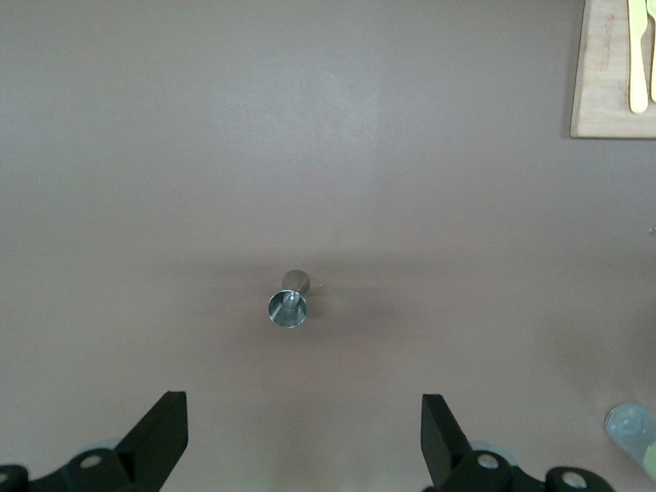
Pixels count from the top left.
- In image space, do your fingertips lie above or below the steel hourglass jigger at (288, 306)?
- below
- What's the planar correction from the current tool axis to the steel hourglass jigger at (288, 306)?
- left by 4.3 centimeters; down by 3.6 centimeters
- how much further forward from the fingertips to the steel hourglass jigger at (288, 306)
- about 32.2 centimeters
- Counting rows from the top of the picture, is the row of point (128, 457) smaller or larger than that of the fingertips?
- larger
